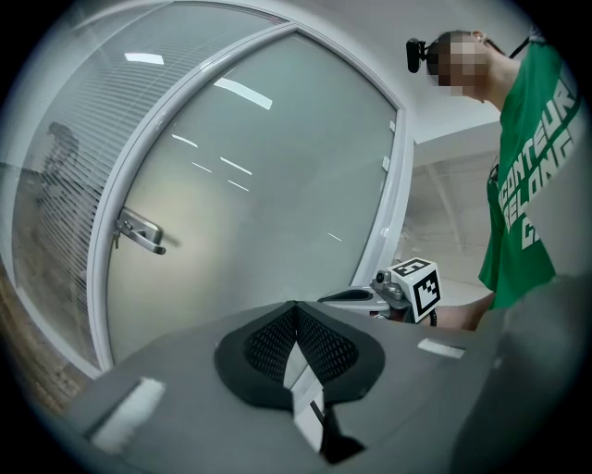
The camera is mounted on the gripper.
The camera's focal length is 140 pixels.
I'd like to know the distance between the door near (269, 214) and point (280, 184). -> 106 mm
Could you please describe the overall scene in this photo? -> The fisheye view shows a frosted glass door in a pale frame, with a glass panel and blinds beside it. On the right, a person in a green shirt with white lettering wears a dark device on their head, and near them is a white block with black square markers. Dark textured gripper fingers stick up from the bottom of the view.
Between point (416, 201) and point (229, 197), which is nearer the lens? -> point (229, 197)
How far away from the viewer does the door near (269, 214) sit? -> 443 mm
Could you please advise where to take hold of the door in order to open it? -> By its metal lever handle.
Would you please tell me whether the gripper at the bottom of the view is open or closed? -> The gripper looks closed, with its fingertips meeting.
